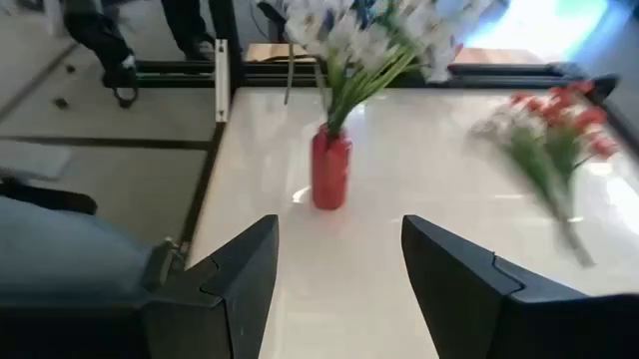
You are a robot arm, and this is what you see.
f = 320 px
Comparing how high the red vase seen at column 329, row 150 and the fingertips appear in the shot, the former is higher.
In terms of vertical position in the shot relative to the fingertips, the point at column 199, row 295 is further down.
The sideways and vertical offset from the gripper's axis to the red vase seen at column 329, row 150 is 0.4 cm right and 5.4 cm down.
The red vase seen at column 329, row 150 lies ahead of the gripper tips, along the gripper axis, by 28.8 cm.
